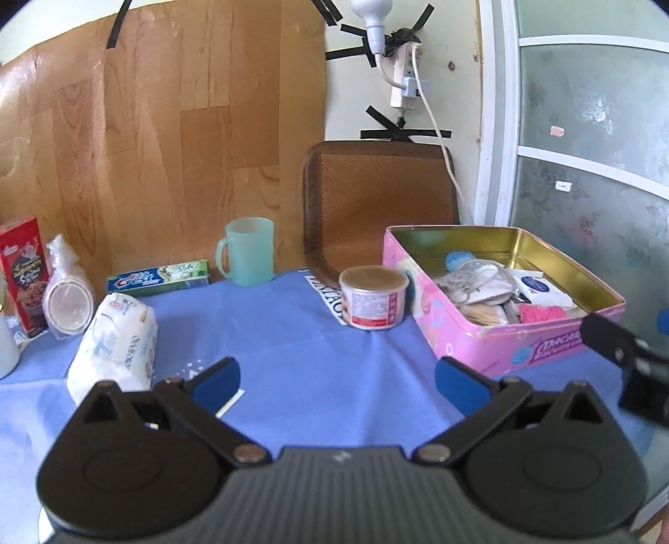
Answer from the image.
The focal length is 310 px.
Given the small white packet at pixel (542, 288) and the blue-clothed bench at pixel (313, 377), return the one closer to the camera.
the blue-clothed bench
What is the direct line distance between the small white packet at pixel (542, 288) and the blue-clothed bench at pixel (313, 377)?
340 mm
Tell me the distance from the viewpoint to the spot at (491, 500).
42 mm
